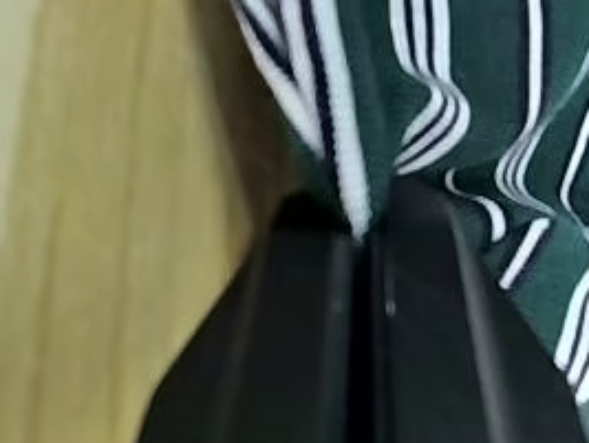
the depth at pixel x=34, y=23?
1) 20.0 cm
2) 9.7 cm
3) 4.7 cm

2

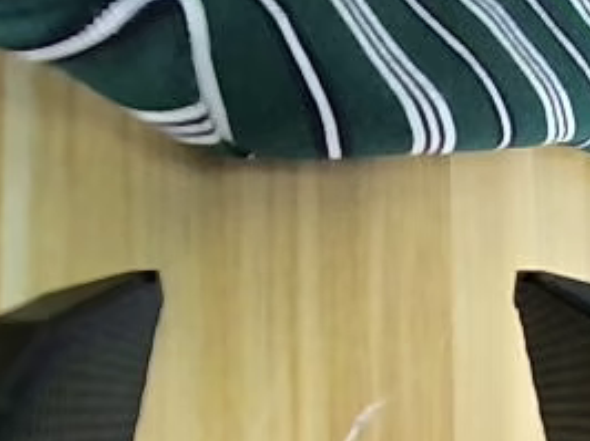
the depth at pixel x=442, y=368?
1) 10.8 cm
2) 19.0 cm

2

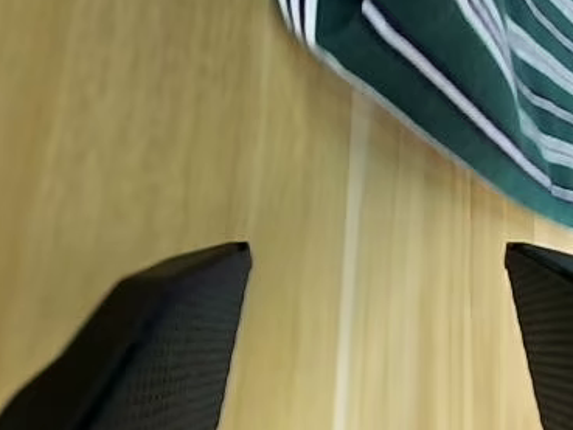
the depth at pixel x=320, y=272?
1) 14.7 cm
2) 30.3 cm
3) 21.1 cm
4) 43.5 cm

1

